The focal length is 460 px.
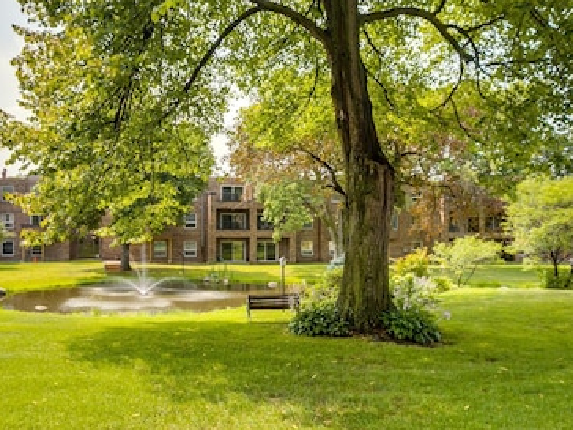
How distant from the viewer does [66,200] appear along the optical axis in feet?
30.6

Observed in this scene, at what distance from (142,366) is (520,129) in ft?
30.4

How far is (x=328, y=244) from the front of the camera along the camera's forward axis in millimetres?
47790

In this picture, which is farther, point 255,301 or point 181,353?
point 255,301

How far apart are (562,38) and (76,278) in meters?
25.9

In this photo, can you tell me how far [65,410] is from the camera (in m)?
4.74

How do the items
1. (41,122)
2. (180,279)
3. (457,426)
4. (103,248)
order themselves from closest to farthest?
1. (457,426)
2. (41,122)
3. (180,279)
4. (103,248)

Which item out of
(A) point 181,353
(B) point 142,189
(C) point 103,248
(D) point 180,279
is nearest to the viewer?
(A) point 181,353

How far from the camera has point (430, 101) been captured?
16228 mm

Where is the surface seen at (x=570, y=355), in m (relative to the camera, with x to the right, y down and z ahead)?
(4.67, 2.39, 8.54)

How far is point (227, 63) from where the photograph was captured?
1376 centimetres

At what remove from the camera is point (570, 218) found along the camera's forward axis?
21.0 m

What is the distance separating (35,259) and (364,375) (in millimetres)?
42309

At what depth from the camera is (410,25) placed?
14553mm

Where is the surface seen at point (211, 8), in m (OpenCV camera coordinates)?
(-1.88, -4.98, 11.32)

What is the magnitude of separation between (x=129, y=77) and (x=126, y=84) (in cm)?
36

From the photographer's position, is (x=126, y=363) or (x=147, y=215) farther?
(x=147, y=215)

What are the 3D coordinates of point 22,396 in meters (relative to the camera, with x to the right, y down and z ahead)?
(-3.21, 2.21, 5.07)

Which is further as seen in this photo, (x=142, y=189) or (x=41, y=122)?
(x=142, y=189)

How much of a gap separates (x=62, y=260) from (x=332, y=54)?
40.7 m

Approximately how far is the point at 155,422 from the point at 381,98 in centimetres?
1196

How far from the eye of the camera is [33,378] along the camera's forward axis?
226 inches

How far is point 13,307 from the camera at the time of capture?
17069 millimetres
